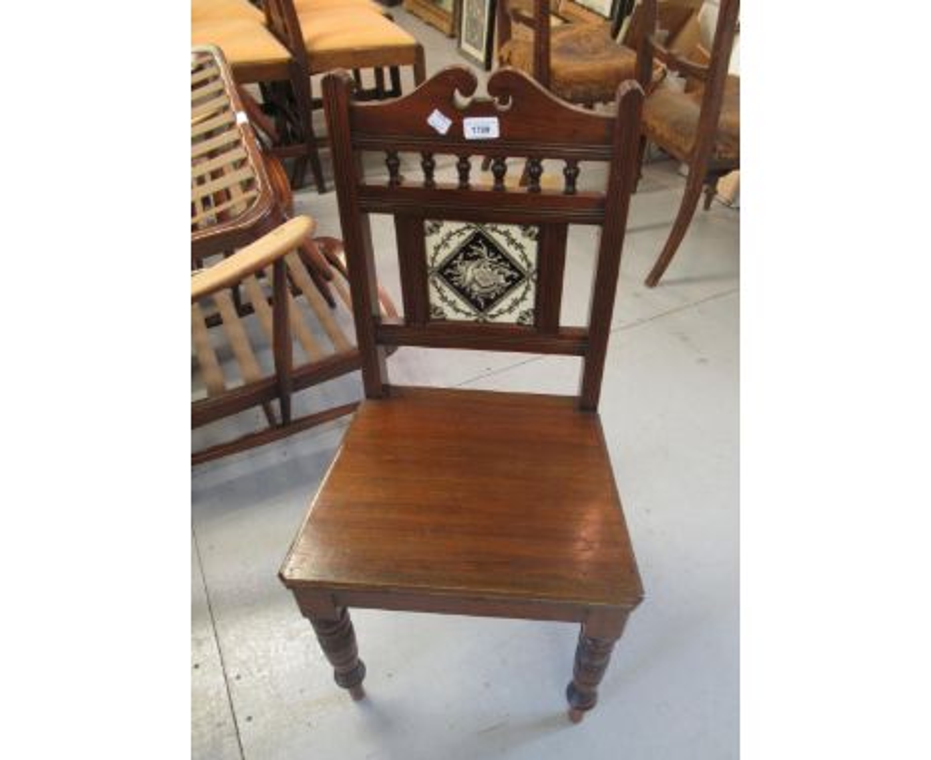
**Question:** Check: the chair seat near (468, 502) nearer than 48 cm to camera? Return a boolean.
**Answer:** False

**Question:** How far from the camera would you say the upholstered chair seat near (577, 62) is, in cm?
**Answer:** 213.1 cm.

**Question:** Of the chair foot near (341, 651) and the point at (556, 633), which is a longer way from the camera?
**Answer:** The point at (556, 633).

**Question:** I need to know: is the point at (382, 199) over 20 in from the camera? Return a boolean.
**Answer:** True

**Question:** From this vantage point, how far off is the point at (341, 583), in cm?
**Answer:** 86.5 cm.

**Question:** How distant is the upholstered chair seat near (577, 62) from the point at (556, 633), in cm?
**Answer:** 162.4 cm.

